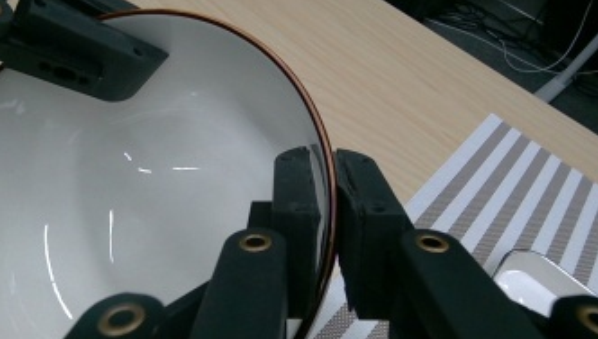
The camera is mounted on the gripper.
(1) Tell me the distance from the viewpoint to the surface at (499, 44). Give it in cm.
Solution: 191.7cm
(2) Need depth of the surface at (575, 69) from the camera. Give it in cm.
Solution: 169.4cm
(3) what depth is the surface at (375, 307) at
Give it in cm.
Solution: 7.6cm
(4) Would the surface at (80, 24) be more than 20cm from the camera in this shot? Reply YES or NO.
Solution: NO
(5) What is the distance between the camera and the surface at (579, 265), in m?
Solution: 0.320m
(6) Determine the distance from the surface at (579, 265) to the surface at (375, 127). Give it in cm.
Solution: 19.7cm
